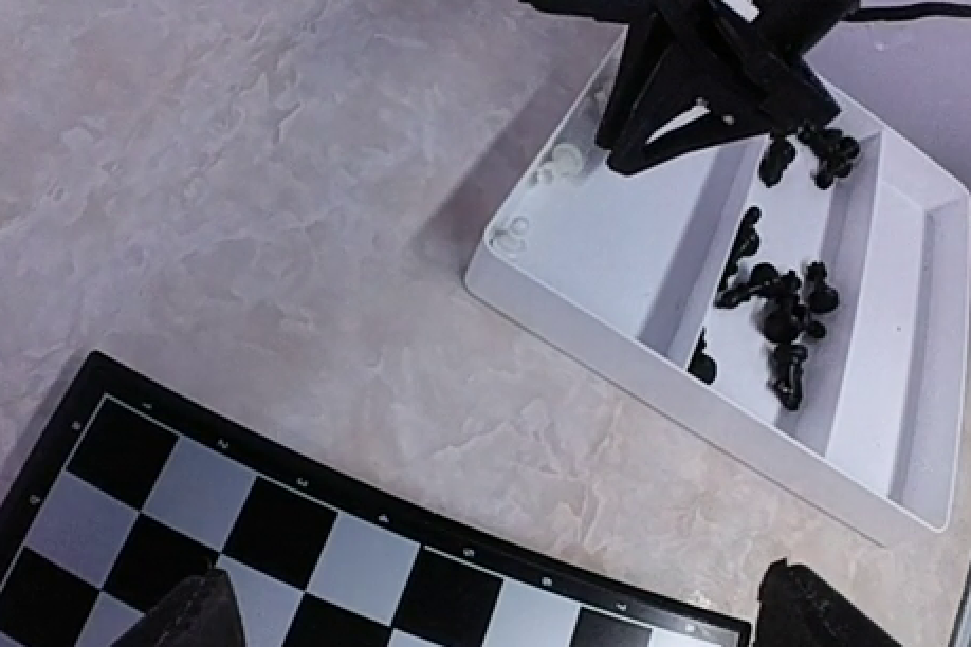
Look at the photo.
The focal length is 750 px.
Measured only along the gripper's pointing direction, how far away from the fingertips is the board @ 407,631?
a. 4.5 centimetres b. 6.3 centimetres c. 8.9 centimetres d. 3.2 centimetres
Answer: c
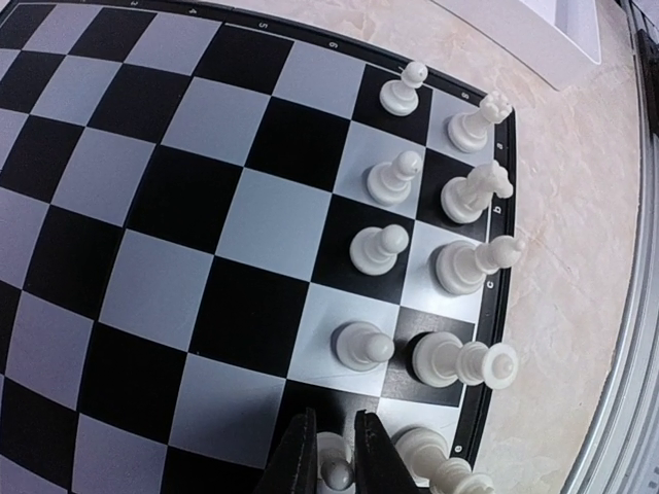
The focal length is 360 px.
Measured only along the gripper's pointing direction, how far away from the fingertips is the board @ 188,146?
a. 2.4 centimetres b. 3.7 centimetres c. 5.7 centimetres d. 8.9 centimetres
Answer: c
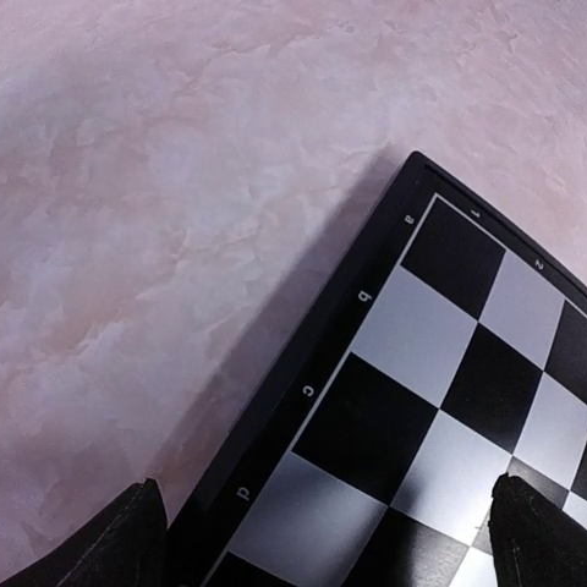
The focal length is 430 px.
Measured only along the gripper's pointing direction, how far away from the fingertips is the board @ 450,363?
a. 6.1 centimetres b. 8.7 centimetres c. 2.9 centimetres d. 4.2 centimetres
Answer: d
